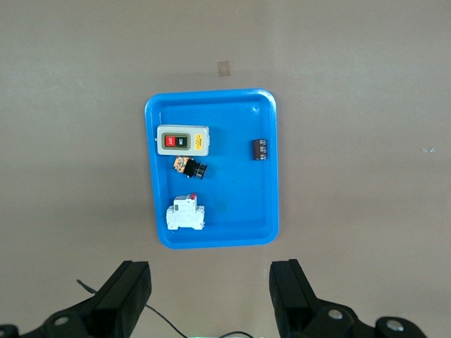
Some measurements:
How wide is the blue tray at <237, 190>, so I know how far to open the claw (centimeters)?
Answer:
26.3
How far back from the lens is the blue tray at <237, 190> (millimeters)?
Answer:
610
